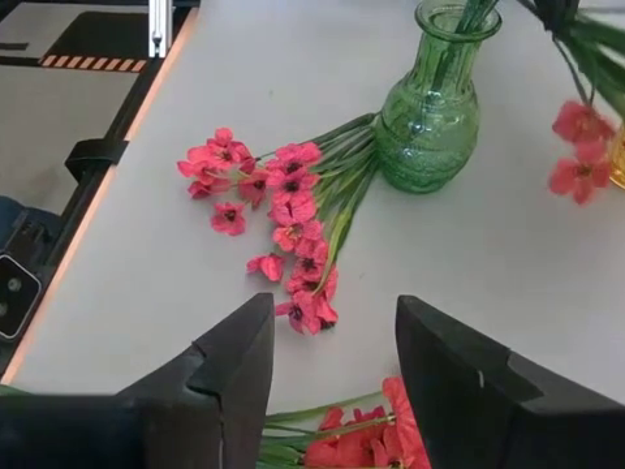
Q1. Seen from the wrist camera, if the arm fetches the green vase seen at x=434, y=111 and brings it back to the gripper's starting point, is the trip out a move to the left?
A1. No

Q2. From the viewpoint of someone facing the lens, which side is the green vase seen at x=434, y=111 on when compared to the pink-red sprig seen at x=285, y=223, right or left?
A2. Left

